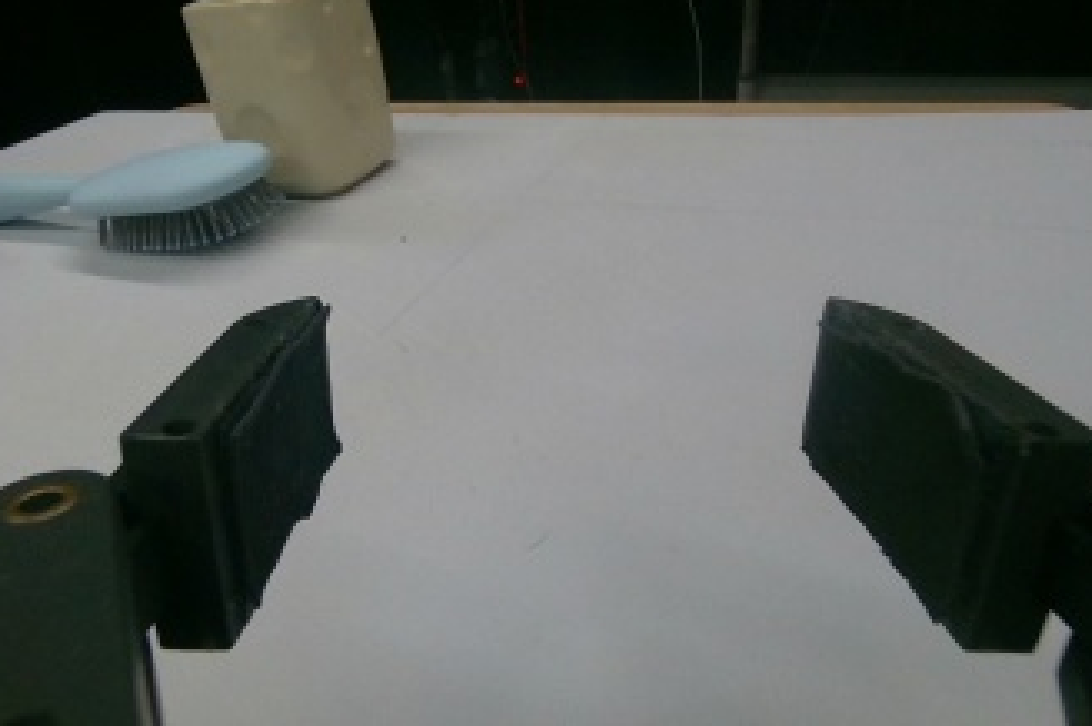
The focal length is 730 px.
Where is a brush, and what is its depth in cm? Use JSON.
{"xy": [181, 198], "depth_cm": 33.7}
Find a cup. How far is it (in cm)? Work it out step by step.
Position in the image: (284, 44)
Edges: (214, 108), (379, 69)
Apparent span = sqrt((379 - 214)^2 + (108 - 69)^2) = 170 px
True span ≈ 9.4 cm
Depth = focal length * true span / apparent span = 730 * 9.4 / 170 = 40.4 cm
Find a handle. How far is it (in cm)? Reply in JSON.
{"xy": [1, 198], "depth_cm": 41.8}
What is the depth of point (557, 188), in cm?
38.9
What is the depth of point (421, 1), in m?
1.806
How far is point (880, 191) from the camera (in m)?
0.337
